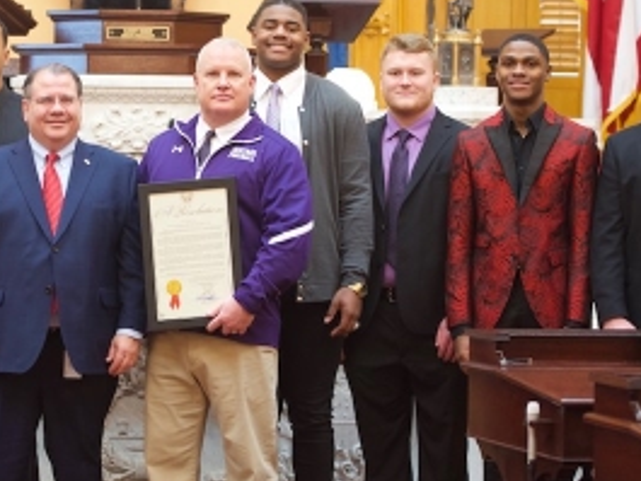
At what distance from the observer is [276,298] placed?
5.92 meters

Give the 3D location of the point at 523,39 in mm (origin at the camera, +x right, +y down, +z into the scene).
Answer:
(607, -603, 6156)

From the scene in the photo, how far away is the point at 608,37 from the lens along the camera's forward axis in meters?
9.45

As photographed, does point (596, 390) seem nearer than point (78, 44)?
Yes

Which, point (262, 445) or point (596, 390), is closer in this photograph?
point (596, 390)

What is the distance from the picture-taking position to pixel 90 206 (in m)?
5.83

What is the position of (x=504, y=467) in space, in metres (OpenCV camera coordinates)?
(0.44, 0.54, 4.92)

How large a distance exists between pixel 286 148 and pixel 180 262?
46cm

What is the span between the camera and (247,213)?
589 cm

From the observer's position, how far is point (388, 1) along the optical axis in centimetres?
1243

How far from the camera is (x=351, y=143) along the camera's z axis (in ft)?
20.6

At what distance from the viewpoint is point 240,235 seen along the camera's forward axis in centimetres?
585

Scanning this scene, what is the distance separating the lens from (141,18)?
7477mm

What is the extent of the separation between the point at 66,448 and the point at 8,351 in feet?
1.16

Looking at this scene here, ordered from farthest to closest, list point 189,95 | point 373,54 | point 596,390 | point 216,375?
point 373,54
point 189,95
point 216,375
point 596,390

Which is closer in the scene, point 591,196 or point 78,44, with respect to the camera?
point 591,196

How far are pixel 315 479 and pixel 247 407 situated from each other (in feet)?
1.45

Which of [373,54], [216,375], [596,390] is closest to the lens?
[596,390]

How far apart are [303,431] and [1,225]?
44.9 inches

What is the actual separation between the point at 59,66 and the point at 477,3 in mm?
7122

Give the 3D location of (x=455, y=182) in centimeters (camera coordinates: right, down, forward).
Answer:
(41, -17, 615)

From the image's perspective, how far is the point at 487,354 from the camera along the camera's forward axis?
512 cm

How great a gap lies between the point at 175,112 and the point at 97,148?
112cm
